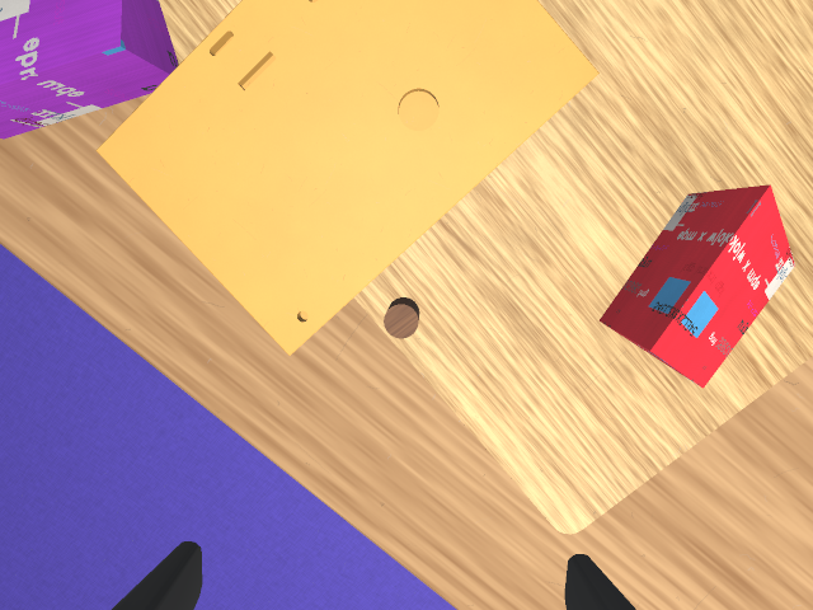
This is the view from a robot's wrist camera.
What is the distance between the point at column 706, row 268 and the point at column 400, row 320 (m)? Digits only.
0.151

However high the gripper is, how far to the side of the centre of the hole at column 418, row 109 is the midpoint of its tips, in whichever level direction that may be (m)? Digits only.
0.119

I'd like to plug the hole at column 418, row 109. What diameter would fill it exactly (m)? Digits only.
0.020

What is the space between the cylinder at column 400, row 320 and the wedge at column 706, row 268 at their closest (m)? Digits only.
0.105

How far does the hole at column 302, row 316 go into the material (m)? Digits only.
0.008

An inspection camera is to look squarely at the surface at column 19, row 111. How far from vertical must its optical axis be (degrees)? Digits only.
90

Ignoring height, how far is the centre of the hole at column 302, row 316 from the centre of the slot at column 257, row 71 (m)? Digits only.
0.123

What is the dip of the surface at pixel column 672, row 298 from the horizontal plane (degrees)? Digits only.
90

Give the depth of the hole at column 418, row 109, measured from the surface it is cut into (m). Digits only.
0.006

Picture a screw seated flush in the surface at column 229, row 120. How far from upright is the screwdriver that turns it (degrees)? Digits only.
0

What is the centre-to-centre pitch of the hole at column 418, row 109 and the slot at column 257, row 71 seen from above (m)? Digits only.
0.081

